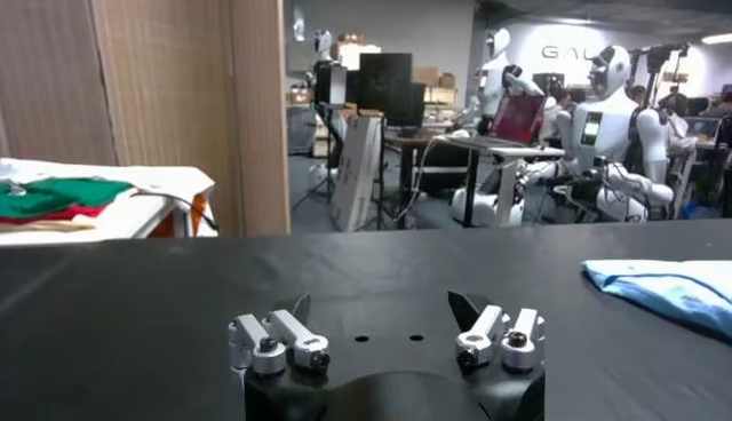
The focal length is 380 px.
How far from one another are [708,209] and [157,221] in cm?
397.6

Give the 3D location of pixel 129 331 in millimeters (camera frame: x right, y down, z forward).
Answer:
(-217, 109, 341)

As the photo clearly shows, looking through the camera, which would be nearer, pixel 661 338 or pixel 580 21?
pixel 661 338

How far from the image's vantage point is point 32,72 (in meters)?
1.460

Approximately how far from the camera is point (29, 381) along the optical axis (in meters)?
0.281

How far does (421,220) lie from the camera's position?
3262mm

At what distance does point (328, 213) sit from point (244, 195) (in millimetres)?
1535

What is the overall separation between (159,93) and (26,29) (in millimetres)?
493

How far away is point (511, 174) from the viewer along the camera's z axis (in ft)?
5.878

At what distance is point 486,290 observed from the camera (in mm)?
437

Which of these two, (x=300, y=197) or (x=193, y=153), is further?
(x=300, y=197)

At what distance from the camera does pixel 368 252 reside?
1.718 feet

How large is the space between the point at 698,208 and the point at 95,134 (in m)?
4.306

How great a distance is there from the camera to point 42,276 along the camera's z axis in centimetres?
43.0

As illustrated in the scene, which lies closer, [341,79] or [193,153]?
[193,153]

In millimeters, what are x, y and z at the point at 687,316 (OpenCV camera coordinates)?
(327, 106, 378)

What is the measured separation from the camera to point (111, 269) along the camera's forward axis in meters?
0.451
